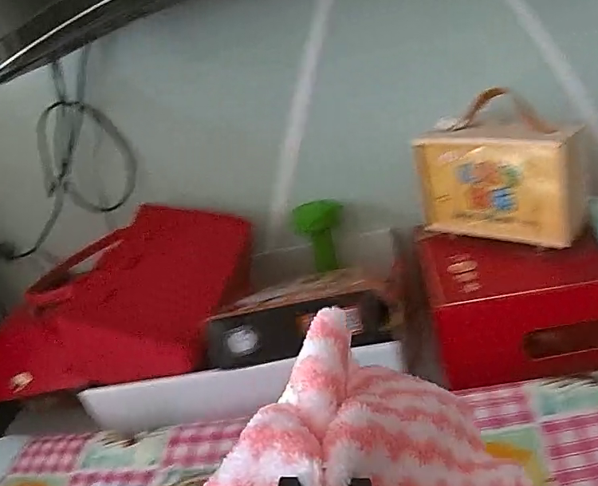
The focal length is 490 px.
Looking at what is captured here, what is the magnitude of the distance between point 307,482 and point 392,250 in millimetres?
666

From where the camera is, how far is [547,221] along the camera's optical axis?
531 millimetres

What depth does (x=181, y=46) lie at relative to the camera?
0.70 meters

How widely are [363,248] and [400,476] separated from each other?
2.168ft

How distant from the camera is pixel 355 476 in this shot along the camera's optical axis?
0.360 ft

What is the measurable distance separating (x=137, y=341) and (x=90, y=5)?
0.43 m

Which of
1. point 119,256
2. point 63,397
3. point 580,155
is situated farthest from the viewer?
point 63,397

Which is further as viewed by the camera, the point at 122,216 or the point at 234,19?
the point at 122,216

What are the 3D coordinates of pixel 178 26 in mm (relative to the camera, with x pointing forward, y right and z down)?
(690, -182, -342)

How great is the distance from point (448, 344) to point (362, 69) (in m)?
0.41

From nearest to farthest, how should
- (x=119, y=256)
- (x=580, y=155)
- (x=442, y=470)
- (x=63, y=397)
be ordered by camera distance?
1. (x=442, y=470)
2. (x=580, y=155)
3. (x=119, y=256)
4. (x=63, y=397)

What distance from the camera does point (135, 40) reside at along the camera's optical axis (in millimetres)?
705

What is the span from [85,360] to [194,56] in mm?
466

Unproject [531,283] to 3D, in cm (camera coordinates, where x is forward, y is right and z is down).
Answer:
(50.1, 25.7, 3.5)

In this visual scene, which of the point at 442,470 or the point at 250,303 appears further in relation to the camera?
the point at 250,303

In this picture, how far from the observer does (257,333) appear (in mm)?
509

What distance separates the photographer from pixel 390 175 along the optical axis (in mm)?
729

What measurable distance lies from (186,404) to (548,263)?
0.46 meters

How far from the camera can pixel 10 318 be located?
2.602ft

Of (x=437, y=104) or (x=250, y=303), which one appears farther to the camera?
(x=437, y=104)

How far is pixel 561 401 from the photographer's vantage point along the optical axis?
377 mm

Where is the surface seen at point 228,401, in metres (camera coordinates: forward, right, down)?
(0.526, -0.081, 0.175)

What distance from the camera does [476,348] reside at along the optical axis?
0.49 metres
